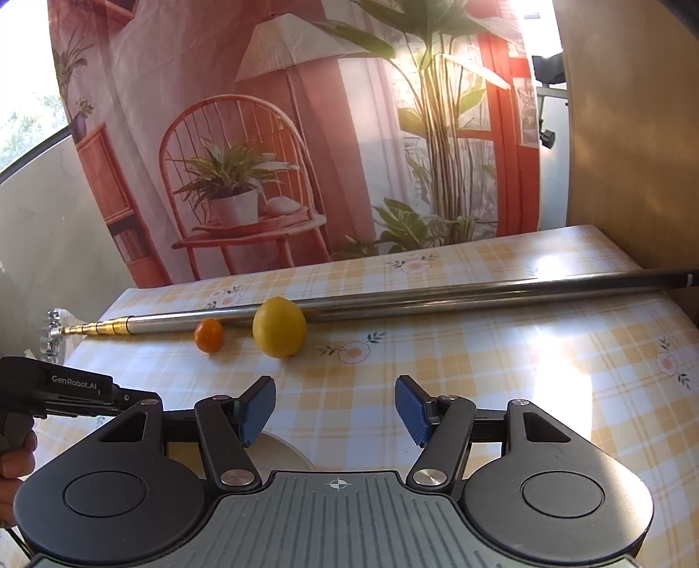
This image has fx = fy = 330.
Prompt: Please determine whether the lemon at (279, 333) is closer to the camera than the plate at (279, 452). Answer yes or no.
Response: No.

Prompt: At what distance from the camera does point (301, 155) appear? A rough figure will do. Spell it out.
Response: Twenty-six inches.

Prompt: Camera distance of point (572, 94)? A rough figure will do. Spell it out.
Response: Thirteen inches.

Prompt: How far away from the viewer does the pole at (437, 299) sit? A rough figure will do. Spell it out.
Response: Thirteen inches.

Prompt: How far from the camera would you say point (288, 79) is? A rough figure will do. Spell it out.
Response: Twenty-one inches.

